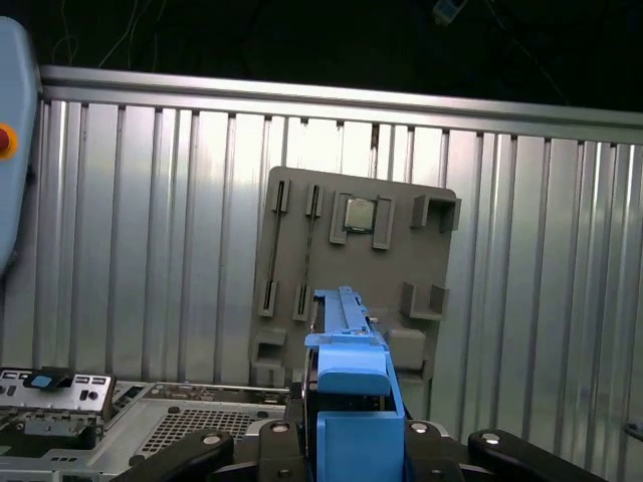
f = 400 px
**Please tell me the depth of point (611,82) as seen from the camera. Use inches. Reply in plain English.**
Approximately 49.9 inches.

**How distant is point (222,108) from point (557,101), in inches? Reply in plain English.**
Close to 48.8 inches.

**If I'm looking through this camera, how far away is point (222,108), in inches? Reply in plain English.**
Looks like 17.0 inches.

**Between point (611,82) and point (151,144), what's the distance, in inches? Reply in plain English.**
That's roughly 57.5 inches.

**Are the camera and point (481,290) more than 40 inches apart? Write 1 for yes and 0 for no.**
0

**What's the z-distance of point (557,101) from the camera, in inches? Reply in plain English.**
Close to 49.7 inches.

